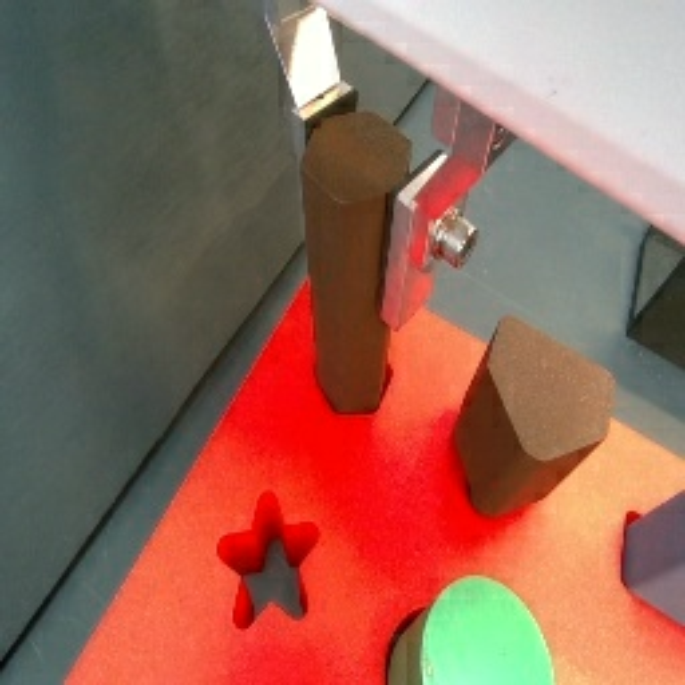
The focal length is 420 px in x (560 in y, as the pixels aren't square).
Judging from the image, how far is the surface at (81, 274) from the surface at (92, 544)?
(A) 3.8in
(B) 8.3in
A
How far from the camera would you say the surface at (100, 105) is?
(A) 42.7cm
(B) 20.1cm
B
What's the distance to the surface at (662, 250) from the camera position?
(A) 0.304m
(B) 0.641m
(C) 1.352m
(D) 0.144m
A
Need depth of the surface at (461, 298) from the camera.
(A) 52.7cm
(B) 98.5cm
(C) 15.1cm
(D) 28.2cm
D
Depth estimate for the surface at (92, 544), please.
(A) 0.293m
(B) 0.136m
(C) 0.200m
C
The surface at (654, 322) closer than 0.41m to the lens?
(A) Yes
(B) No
A
